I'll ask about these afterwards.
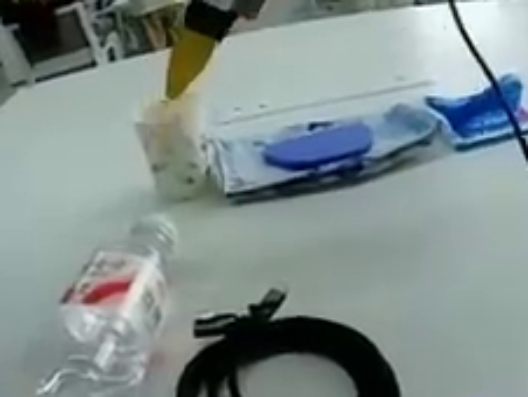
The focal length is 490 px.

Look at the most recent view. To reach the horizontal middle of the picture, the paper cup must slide right.
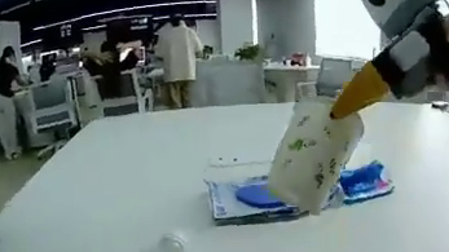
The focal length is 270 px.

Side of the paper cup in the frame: right.
